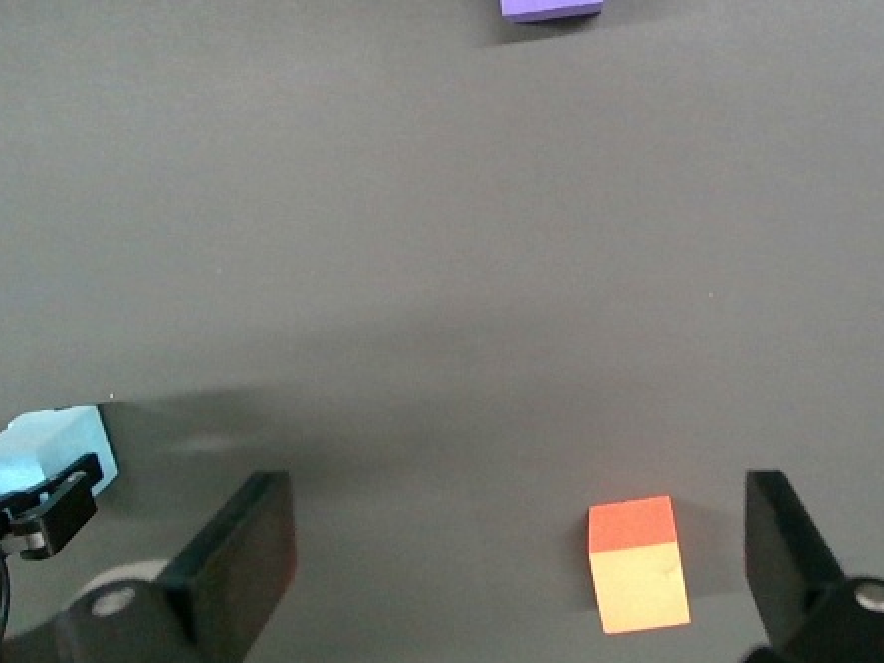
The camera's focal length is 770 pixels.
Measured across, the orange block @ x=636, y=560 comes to 62 mm.
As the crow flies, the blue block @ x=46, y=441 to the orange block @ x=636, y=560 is 415 mm.
